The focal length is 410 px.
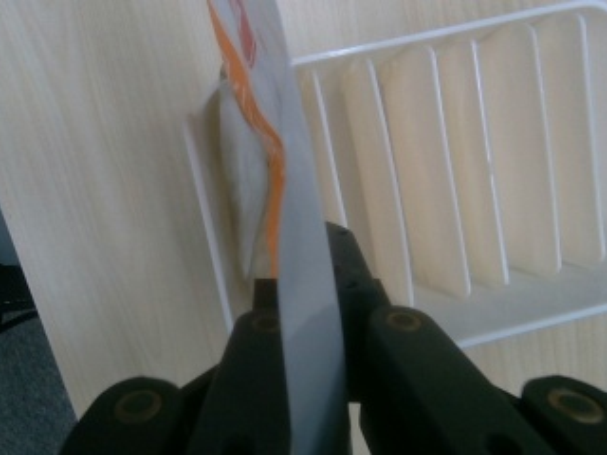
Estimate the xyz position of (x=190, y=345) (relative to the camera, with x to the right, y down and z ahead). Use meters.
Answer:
(-0.072, 0.075, 0.256)

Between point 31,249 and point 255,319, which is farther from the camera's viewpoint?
point 31,249

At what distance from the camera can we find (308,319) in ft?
0.242

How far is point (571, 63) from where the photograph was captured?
0.677ft

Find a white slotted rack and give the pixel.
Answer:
(499, 181)

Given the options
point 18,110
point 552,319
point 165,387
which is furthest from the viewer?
point 18,110

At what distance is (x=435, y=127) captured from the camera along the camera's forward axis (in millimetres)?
233

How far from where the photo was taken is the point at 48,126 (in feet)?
0.749

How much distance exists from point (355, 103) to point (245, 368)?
0.214 m

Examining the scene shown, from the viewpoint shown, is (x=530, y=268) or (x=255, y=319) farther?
(x=530, y=268)

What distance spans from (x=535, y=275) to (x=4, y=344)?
1144 millimetres

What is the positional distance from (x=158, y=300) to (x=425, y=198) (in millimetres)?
172

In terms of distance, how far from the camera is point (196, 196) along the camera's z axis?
0.245 metres

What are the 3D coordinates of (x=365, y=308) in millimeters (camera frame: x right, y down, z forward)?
(12, 16, 85)

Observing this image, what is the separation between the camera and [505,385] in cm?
30.7

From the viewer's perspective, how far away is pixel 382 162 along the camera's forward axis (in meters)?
0.252

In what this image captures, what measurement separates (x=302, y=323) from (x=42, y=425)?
1.229m

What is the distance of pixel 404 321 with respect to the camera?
7.6 cm
